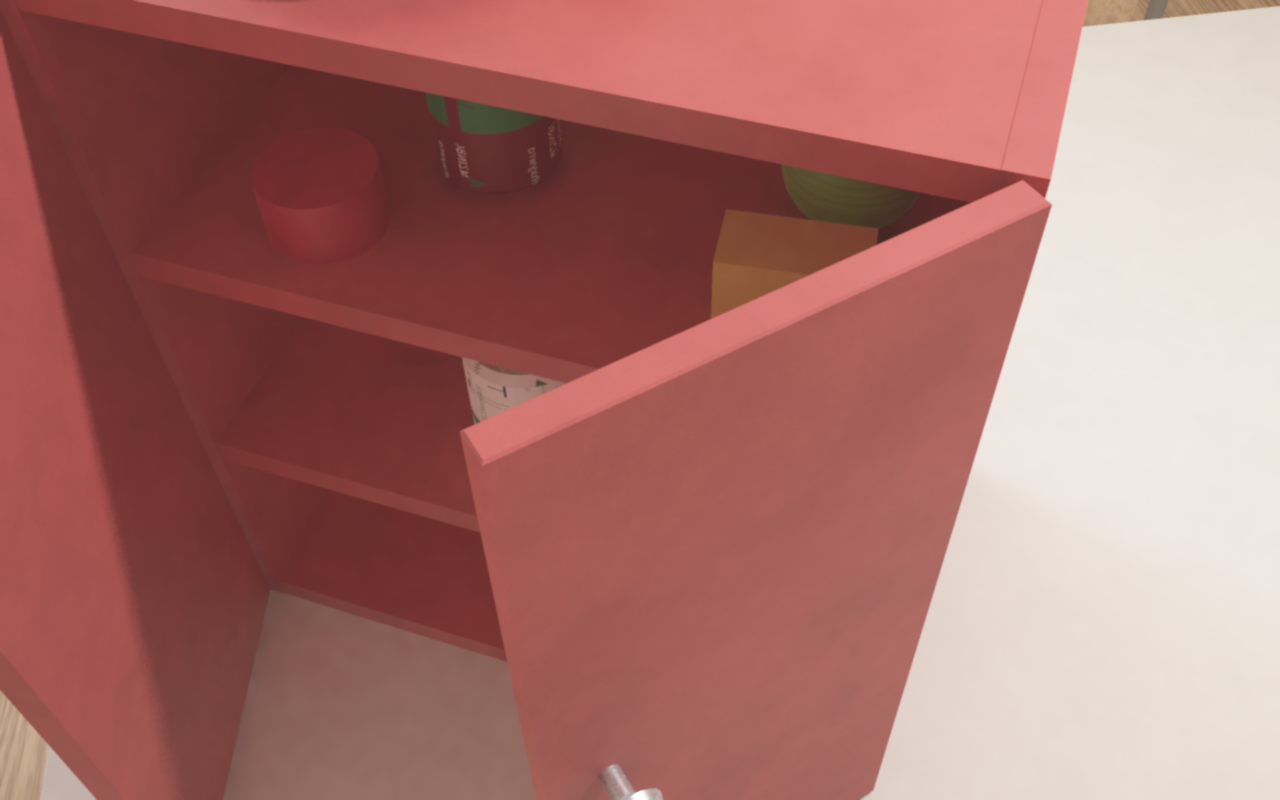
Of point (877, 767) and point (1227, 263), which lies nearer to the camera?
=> Point (877, 767)
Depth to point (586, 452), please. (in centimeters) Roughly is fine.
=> 36 centimeters
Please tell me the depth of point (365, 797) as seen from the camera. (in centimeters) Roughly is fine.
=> 76 centimeters
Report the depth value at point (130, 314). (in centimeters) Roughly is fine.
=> 63 centimeters
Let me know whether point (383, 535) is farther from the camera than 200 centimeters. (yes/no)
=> No
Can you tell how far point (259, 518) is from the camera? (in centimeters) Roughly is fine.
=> 80 centimeters
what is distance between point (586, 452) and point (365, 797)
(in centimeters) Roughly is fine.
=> 49 centimeters
